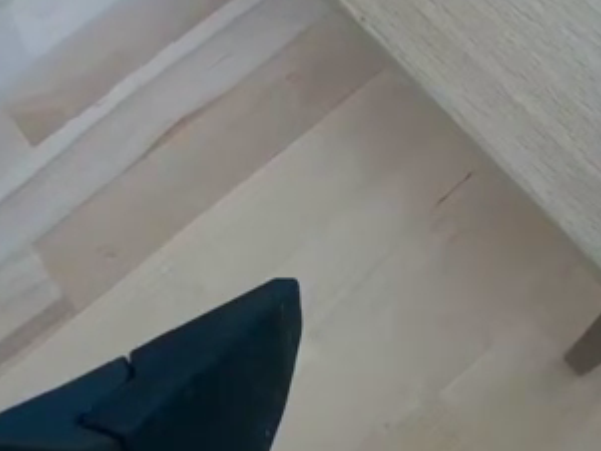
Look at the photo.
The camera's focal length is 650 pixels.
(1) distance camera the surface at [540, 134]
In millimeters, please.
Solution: Approximately 150 mm.
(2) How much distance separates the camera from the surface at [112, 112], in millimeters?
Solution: Maybe 369 mm.
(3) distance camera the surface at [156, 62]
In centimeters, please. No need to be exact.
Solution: Close to 37 cm.
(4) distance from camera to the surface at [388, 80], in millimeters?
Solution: Depth: 330 mm.
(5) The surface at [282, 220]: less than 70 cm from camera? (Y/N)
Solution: Y
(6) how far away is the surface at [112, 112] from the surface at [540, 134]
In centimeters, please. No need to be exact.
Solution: Just about 27 cm.
